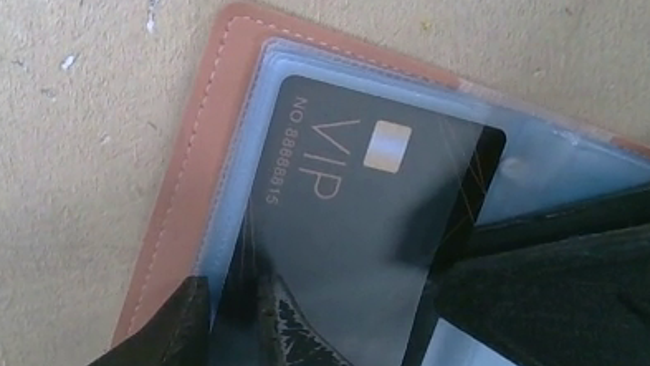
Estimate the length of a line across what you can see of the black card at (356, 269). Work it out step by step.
Actual size ≈ 4.7 cm
Endpoints: (241, 237), (422, 288)
Apparent size = √((422 − 241)² + (288 − 237)²) = 188 px
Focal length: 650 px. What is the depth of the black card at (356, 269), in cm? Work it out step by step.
Distance = focal length × actual size / apparent size = 650 × 4.7 / 188 = 16.2 cm
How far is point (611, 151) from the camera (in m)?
0.15
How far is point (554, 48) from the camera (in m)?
0.15
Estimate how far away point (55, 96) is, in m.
0.14
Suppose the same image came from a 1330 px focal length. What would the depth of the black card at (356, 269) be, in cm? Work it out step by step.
Distance = focal length × actual size / apparent size = 1330 × 4.7 / 188 = 33.2 cm
